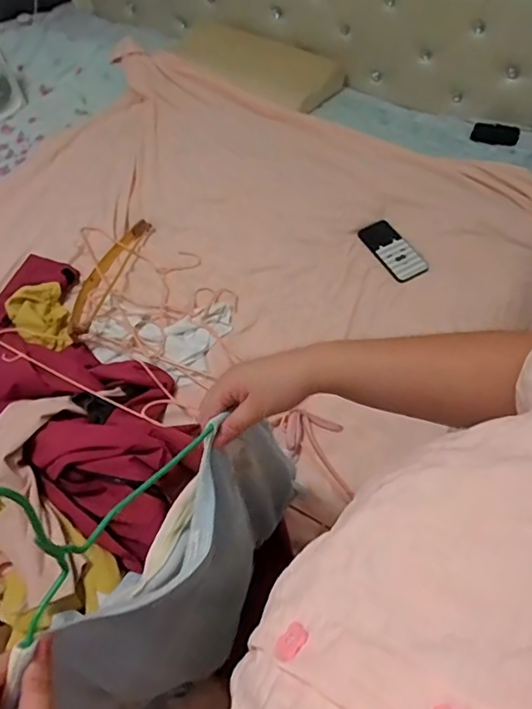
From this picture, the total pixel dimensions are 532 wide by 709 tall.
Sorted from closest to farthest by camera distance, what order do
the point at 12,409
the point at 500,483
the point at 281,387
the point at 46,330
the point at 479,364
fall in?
the point at 500,483
the point at 479,364
the point at 281,387
the point at 12,409
the point at 46,330

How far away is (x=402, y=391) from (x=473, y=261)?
0.712 m

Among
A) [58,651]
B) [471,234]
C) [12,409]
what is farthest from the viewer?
[471,234]

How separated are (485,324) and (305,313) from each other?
362 millimetres

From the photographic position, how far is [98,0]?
1.514 m

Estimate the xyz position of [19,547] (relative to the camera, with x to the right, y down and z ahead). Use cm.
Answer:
(-32.1, 24.9, 69.5)

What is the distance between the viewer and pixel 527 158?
1126mm

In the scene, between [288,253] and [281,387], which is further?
[288,253]

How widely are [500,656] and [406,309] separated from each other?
2.942ft

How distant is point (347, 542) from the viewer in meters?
0.269

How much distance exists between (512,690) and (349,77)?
140.2 cm

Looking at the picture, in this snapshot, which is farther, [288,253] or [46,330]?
[288,253]

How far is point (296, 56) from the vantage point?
4.364 ft

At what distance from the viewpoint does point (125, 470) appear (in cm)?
72.1

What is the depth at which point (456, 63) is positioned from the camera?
1144mm

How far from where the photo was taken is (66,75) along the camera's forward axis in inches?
52.32

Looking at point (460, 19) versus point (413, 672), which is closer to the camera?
point (413, 672)

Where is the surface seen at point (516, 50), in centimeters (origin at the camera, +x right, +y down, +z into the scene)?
(54.4, -66.1, 108.8)

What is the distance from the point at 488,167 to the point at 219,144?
0.601m

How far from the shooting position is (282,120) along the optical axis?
117.9 cm

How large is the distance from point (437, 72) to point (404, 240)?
461mm

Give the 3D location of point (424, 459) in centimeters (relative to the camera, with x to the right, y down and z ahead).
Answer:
(8.0, 5.2, 27.2)

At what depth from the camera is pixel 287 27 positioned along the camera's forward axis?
1281 millimetres
